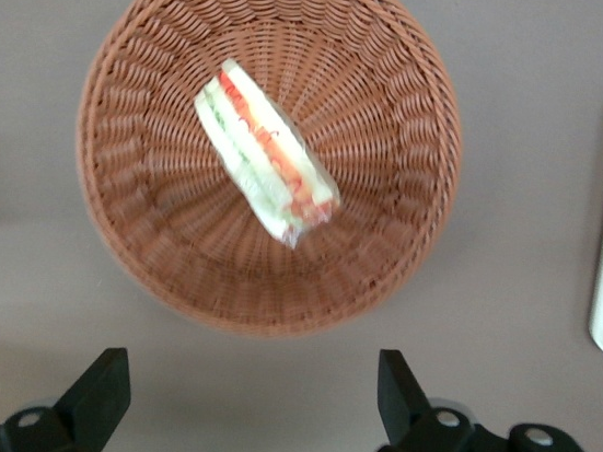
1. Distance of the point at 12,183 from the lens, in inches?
14.9
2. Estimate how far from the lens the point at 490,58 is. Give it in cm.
35.8
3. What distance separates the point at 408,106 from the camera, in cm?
34.0
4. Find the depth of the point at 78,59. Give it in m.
0.350
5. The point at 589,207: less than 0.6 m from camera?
Yep.
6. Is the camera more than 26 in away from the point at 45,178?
Nope.
